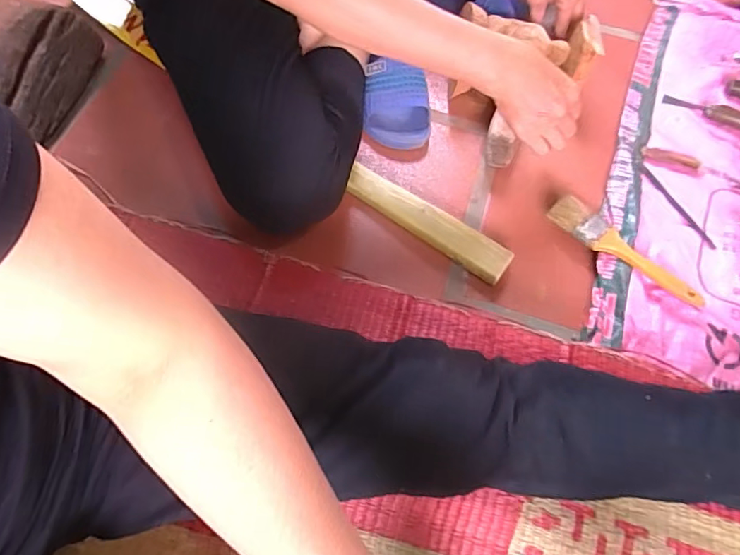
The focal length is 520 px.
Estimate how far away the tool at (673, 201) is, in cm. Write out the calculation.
Edge pixels: (640, 165), (715, 249)
Actual size parallel to the image plane ≈ 13.3 cm
Apparent size = sqrt((715 - 640)^2 + (249 - 165)^2) = 113 px
Depth = focal length * actual size / apparent size = 520 * 13.3 / 113 = 61.2 cm
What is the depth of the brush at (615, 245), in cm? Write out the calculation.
Edge pixels: (554, 202), (701, 307)
Actual size parallel to the image plane ≈ 20.1 cm
Apparent size = sqrt((701 - 554)^2 + (307 - 202)^2) = 181 px
Depth = focal length * actual size / apparent size = 520 * 20.1 / 181 = 57.7 cm
